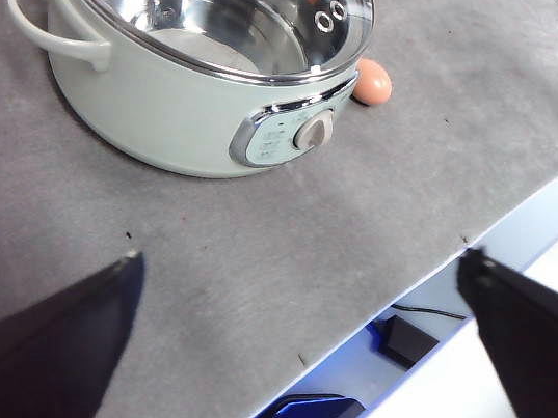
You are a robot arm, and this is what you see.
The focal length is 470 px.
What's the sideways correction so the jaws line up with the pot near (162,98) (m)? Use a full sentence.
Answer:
For the fingers to line up with the pot near (162,98), the hand should shift 0.090 metres to the left.
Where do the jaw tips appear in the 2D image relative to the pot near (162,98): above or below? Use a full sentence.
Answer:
The jaw tips appear below the pot near (162,98) in the 2D image.
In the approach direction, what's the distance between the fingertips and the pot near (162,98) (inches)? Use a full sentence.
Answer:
Along the tool axis, the pot near (162,98) sits beyond the tool tip by 7.3 inches.
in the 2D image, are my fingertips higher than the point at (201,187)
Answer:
No.
